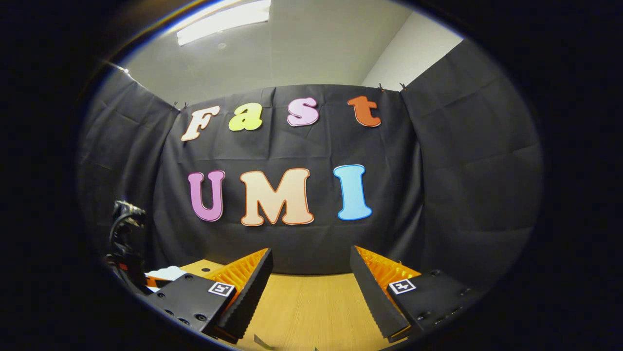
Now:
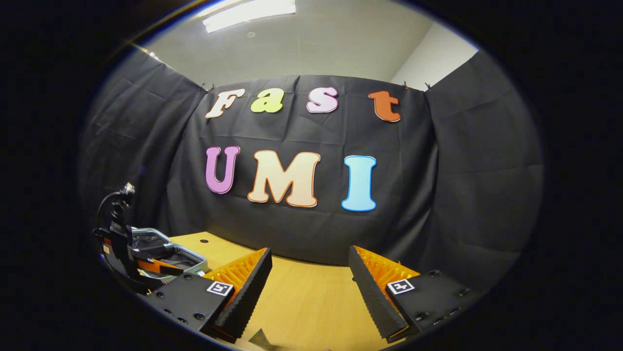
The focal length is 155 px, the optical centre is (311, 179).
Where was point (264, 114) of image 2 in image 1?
[244, 132]
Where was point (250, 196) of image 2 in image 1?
[244, 220]
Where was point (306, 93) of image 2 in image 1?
[285, 106]
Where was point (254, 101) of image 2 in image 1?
[232, 119]
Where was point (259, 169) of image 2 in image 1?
[248, 192]
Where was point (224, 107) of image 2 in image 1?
[200, 128]
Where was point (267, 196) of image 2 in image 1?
[262, 218]
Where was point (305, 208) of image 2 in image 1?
[302, 225]
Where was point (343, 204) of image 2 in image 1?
[340, 214]
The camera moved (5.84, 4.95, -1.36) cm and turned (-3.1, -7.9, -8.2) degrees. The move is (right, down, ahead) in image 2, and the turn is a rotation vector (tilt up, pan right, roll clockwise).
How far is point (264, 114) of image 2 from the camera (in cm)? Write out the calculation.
Same point in image 1: (244, 132)
Lens distortion: too large to triangulate
Depth by eye ≈ 86.0 cm
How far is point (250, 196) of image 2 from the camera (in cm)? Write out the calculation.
Same point in image 1: (244, 220)
Lens distortion: too large to triangulate
Depth by eye ≈ 76.7 cm
